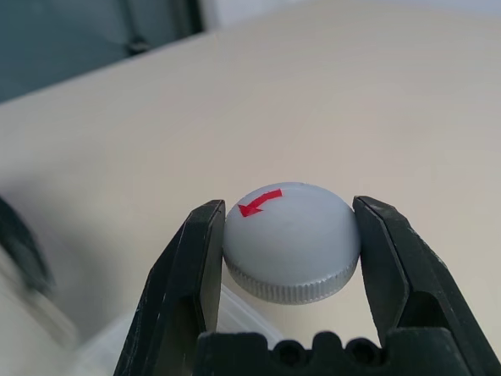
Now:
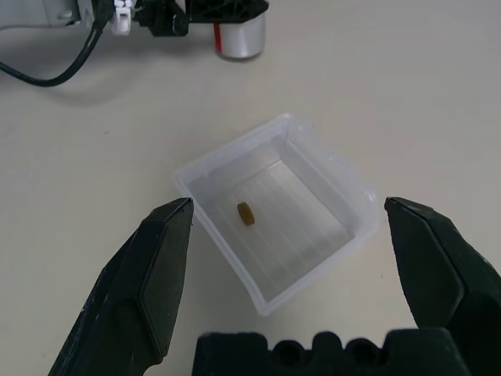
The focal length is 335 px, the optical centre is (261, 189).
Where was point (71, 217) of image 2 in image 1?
out of view
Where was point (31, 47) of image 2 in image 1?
out of view
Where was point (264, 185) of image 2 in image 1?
hidden
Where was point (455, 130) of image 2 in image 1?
hidden
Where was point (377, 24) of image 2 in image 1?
[287, 139]
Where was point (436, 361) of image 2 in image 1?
on the gripper
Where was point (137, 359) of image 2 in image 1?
on the gripper
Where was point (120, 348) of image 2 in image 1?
on the gripper
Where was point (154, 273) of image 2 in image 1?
on the gripper
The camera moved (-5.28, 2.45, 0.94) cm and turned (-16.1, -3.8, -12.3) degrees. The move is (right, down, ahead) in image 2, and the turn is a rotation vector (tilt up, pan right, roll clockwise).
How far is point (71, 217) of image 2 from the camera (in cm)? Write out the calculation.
In image 1: out of view, so can't triangulate
Estimated depth ≈ 26.2 cm
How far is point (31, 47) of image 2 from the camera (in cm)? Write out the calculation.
In image 1: out of view, so can't triangulate
Estimated depth ≈ 37.3 cm
